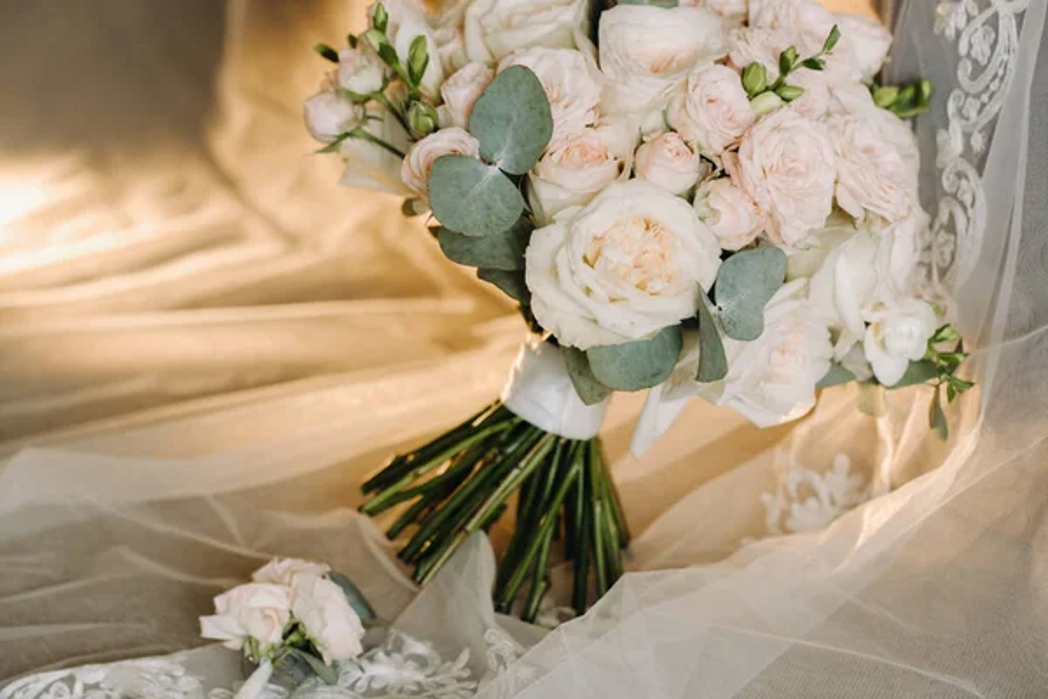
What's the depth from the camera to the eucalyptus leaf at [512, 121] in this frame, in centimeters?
76.3 cm
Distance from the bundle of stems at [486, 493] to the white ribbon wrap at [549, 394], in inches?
3.1 in
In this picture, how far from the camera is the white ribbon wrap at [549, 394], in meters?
0.887 m
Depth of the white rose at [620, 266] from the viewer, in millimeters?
746 mm
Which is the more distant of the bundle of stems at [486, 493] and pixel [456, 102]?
the bundle of stems at [486, 493]
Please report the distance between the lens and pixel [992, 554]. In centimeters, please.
82.4 cm
